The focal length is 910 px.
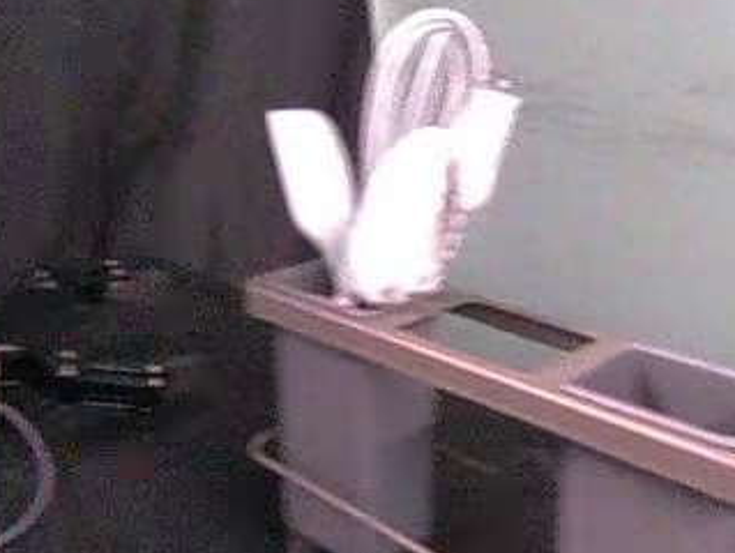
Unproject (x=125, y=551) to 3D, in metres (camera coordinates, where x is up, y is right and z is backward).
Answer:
(-0.143, -0.125, -0.479)

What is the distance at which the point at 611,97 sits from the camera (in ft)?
2.844

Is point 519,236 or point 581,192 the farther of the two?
point 519,236

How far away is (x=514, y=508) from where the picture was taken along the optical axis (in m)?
0.520

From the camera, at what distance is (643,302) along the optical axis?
89.7 cm

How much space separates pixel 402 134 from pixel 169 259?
70.3cm

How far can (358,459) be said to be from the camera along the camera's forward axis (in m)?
0.379

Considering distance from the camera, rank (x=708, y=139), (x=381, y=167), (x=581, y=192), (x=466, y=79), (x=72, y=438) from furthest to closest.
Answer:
1. (x=581, y=192)
2. (x=708, y=139)
3. (x=72, y=438)
4. (x=466, y=79)
5. (x=381, y=167)

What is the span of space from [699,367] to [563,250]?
65.5cm

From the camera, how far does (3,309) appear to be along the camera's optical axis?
0.488m

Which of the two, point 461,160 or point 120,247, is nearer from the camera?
point 461,160

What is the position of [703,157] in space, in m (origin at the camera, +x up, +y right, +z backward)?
(0.109, 0.309, -0.816)

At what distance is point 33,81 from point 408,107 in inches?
24.88

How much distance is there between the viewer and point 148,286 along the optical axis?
525 mm

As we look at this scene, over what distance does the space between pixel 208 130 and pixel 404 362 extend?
725 millimetres

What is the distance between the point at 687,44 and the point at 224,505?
575 millimetres

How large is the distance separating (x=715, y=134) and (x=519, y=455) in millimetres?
393

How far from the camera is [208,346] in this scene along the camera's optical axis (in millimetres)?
733

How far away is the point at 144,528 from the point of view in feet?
1.637

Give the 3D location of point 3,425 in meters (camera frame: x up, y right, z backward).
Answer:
(-0.097, -0.237, -0.604)

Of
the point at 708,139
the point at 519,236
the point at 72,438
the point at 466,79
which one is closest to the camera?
the point at 466,79

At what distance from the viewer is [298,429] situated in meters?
0.403

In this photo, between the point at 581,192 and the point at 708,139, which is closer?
the point at 708,139
